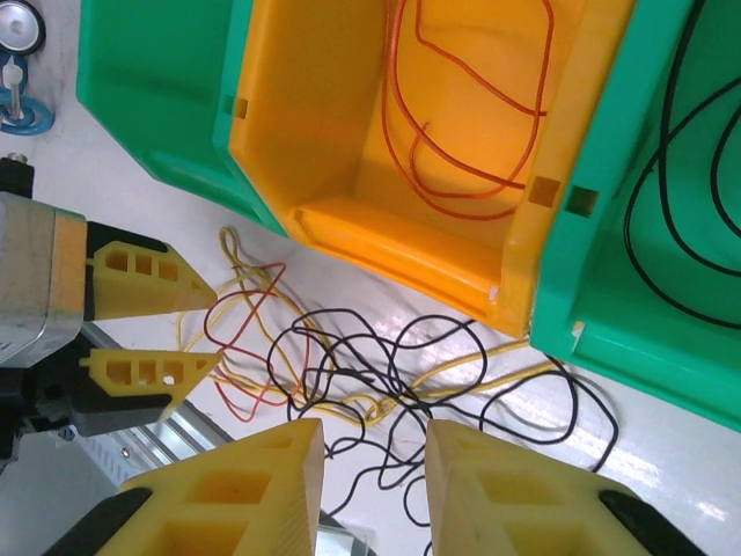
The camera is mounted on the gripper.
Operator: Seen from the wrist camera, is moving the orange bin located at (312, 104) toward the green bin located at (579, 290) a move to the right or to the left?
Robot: right
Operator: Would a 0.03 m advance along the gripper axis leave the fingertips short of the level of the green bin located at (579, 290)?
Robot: yes
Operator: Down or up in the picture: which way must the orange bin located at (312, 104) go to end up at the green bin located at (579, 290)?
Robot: down
